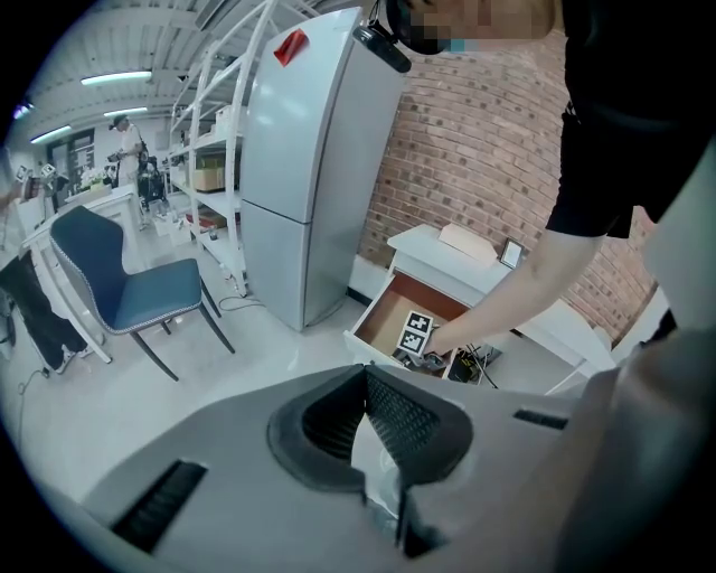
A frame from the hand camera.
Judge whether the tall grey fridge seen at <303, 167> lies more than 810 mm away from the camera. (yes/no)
no
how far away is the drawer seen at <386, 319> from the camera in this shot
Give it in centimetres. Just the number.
60
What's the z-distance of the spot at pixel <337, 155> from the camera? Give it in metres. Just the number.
0.54
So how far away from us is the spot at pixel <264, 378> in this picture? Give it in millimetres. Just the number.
710
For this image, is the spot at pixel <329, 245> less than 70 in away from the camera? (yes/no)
yes
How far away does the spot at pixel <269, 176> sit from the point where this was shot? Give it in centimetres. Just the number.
57
